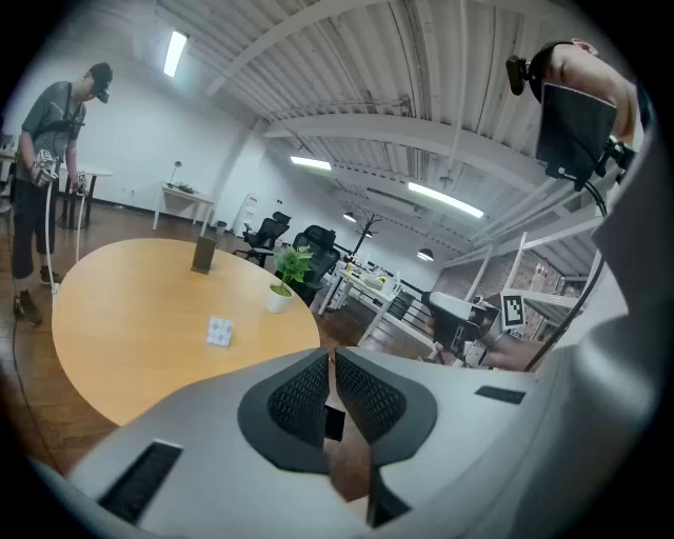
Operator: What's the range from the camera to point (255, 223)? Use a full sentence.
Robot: The depth of point (255, 223) is 4.58 meters.
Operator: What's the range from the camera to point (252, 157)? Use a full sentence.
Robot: The depth of point (252, 157) is 3.24 meters.
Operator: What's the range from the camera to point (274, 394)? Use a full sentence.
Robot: The depth of point (274, 394) is 0.06 meters.
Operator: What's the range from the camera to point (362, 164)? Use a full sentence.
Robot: The depth of point (362, 164) is 3.53 meters.
